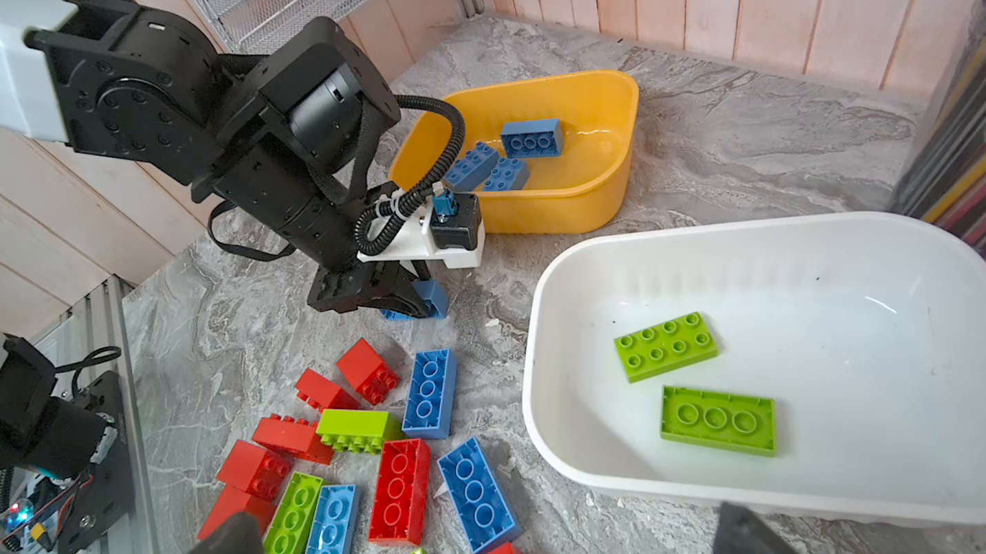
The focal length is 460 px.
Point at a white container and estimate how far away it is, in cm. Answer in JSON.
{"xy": [863, 319], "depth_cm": 30.1}
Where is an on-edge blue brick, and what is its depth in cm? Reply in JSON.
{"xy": [335, 511], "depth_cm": 35.0}
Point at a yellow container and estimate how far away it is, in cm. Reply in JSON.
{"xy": [569, 199], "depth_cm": 38.3}
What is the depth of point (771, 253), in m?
0.31
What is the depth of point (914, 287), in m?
0.28
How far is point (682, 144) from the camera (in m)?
0.45
